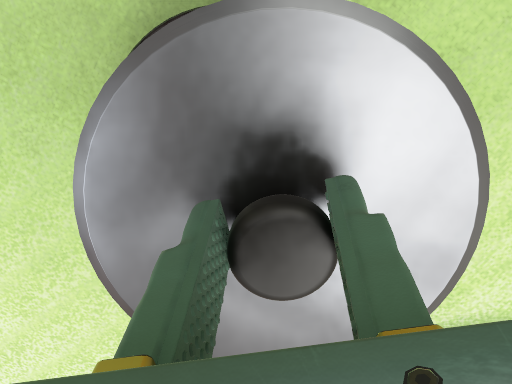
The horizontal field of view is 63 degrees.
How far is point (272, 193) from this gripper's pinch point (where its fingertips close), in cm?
1.1

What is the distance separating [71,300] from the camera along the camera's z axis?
1.489 ft

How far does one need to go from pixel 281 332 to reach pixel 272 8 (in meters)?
0.132

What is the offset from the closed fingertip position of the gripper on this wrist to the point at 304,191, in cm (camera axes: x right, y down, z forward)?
(1.1, -0.8, 0.8)

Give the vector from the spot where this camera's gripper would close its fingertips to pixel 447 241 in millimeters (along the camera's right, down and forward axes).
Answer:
(69, 13, 17)

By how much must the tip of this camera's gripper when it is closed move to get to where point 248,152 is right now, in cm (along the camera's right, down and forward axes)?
(-1.0, -2.2, 0.3)

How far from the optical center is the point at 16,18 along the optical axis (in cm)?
32.7

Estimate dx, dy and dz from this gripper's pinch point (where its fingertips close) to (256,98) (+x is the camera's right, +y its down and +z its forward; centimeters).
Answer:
(-0.7, -4.0, -0.4)

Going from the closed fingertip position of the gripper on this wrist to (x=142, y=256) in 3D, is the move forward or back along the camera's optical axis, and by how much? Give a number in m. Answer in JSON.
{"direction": "forward", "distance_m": 0.021}

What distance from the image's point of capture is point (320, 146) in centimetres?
15.4

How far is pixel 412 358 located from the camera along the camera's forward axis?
2.27 inches

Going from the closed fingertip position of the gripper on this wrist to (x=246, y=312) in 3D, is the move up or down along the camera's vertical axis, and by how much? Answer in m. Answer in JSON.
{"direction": "down", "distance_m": 0.045}

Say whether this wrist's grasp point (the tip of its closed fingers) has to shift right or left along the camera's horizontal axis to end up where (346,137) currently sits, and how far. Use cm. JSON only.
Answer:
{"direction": "right", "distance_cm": 2.5}

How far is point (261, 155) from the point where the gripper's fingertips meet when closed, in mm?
22

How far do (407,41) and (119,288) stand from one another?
14.8 centimetres

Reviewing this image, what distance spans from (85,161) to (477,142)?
14.6 cm

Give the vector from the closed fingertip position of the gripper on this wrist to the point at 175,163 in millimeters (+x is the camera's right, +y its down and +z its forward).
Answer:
(-38, -18, 5)

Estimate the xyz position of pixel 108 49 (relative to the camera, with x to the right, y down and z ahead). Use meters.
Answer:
(-0.117, -0.113, 0.334)

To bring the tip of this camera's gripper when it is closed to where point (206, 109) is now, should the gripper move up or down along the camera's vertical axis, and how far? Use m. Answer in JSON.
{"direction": "up", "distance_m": 0.037}

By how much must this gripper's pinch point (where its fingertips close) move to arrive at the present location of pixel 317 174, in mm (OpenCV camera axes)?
(15, -14, 5)
